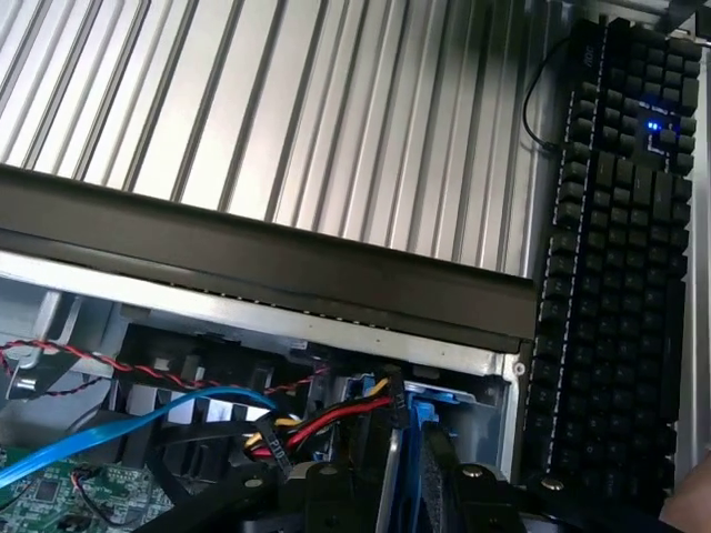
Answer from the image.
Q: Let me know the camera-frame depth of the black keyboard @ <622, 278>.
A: 356 mm
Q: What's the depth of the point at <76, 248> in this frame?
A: 176 mm
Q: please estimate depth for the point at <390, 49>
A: 418 mm
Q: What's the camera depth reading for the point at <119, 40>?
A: 388 mm
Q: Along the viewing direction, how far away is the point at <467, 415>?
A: 219 mm
